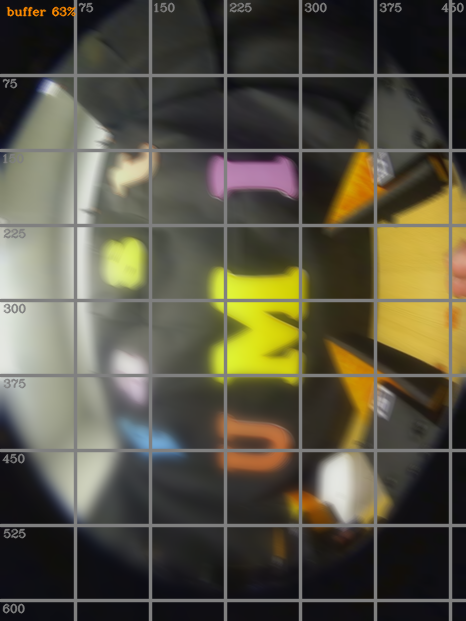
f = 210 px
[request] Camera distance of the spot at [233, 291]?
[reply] The spot at [233, 291] appears at a camera distance of 0.586 m.
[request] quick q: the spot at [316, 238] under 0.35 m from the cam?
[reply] no
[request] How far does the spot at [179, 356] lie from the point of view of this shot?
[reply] The camera's distance to the spot at [179, 356] comes out to 0.666 m.
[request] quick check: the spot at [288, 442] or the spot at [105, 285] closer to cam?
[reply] The spot at [288, 442] and the spot at [105, 285] differ in depth, and the closer of them is the spot at [288, 442].
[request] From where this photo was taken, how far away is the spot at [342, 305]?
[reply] From where the picture was taken, the spot at [342, 305] is about 0.556 m away.
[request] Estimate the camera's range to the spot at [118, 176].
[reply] The spot at [118, 176] sits 0.641 m from the camera.
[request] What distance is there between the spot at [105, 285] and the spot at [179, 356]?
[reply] Going straight from the spot at [105, 285] to the spot at [179, 356] covers 0.501 m.
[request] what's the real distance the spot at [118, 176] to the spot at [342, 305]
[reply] The spot at [118, 176] and the spot at [342, 305] are 1.135 m apart.
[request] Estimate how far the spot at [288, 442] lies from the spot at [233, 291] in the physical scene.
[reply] The actual distance between the spot at [233, 291] and the spot at [288, 442] is close to 0.593 m.
